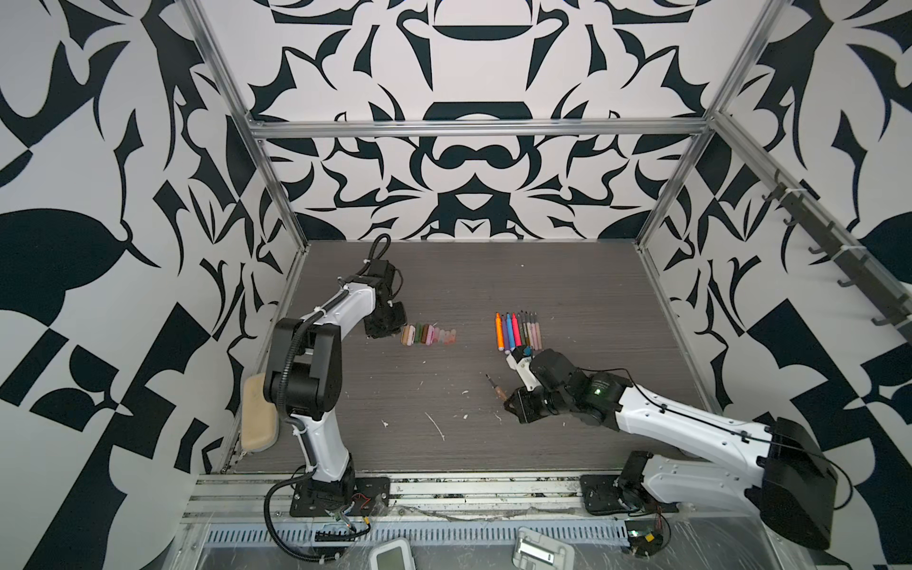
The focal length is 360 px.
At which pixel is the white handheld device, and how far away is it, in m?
(396, 555), 0.655 m
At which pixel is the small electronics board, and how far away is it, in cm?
(645, 537), 71.1 cm
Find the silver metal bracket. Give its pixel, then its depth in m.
(534, 550), 0.678 m
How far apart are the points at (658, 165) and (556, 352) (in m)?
0.75
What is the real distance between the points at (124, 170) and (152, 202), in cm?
7.3
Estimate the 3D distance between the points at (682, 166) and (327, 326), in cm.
105.0
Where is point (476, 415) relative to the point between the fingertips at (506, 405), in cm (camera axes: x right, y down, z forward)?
-6.4, 4.7, 6.7
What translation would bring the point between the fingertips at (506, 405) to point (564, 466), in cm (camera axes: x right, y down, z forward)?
12.8, 13.4, -0.1
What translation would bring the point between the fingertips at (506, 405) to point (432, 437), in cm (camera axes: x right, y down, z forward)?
-16.7, 8.6, 3.8
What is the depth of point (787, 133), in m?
0.74
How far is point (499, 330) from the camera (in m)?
1.00
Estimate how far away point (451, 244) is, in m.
1.26
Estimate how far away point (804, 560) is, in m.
0.69
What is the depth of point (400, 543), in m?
0.66
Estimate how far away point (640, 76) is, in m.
0.86
